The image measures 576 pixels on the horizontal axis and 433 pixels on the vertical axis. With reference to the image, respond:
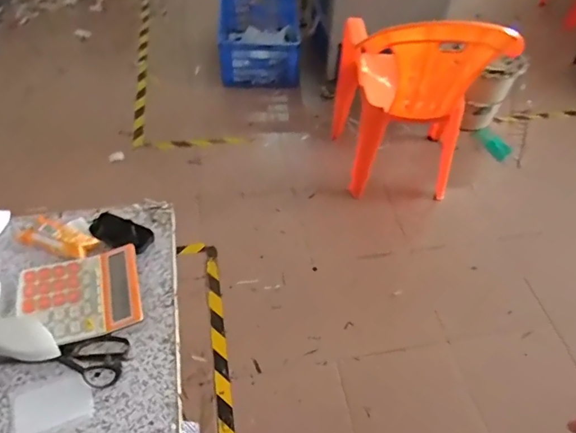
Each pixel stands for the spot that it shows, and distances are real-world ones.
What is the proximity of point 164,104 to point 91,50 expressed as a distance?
59.7cm

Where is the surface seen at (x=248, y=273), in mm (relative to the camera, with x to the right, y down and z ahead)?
(-141, 211, 1630)

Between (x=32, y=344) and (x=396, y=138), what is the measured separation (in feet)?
5.60

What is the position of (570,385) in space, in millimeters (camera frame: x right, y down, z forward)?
(868, 516, 1295)

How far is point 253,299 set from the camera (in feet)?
5.12

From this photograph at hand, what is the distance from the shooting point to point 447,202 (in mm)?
1831

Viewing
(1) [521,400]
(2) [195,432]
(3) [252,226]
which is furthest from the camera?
(3) [252,226]

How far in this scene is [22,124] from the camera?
2182 mm

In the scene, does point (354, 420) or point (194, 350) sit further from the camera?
point (194, 350)

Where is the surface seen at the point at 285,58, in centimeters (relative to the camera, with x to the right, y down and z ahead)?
(-0.7, -74.8, 223.3)

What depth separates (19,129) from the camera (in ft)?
7.10

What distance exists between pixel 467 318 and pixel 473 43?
85.3 cm

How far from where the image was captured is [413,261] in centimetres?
165.2

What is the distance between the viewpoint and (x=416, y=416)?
1.28m

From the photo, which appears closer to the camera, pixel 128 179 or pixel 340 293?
pixel 340 293

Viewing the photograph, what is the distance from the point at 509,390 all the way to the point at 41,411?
48.95 inches

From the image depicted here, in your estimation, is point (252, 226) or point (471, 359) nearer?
point (471, 359)

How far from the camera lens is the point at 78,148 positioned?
2.10m

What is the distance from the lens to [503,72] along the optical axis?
198.3cm

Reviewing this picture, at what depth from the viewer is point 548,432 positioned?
3.920 ft

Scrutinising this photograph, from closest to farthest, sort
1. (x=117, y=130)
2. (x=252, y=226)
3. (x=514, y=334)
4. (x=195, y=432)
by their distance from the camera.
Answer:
(x=195, y=432) < (x=514, y=334) < (x=252, y=226) < (x=117, y=130)

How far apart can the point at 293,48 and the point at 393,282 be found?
4.070ft

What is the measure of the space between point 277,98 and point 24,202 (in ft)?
4.07
